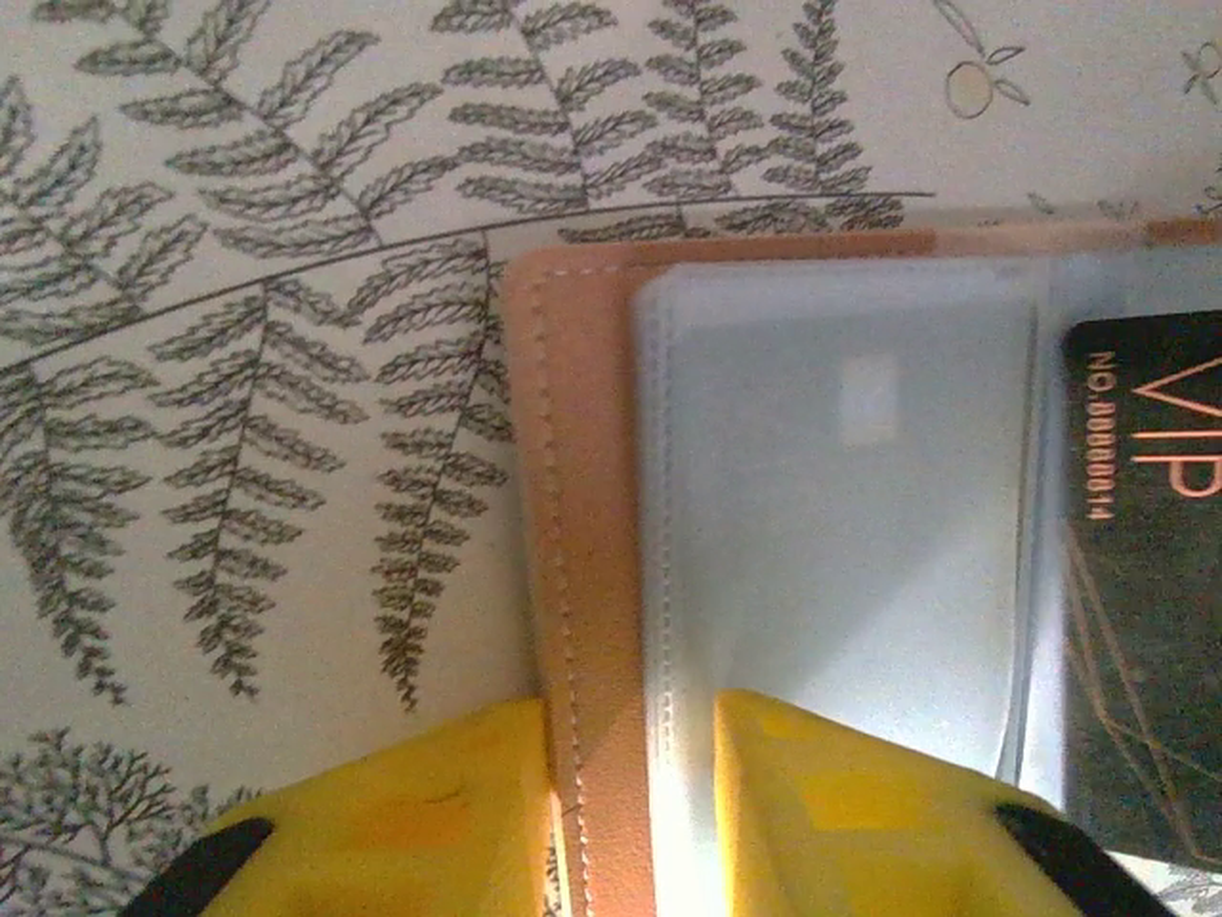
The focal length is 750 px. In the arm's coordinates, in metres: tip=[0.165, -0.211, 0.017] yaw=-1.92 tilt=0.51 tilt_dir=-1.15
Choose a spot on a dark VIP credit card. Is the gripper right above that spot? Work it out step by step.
Dark VIP credit card: at (1142, 495)
Spot straight below the gripper: (625, 725)
Gap right in the picture ≈ 0.074 m
Gap up in the picture ≈ 0.027 m
Picture right, in the arm's axes = (cos(yaw), sin(yaw)) = (cos(-1.92), sin(-1.92)) = (-0.342, -0.940)
Picture up, in the arm's axes = (-sin(yaw), cos(yaw)) = (0.940, -0.342)
Move = gap right · picture right + gap up · picture up = 0.074 · (-0.342, -0.940) + 0.027 · (0.940, -0.342) = (0.000, -0.079) m
New position = tip + move = (0.165, -0.211) + (0.000, -0.079) = (0.165, -0.290) m
Length of the move = √(0.000² + (-0.079)²) = 0.079 m
Lined up (within 0.02 m)? 0.079 ≥ 0.02, so no
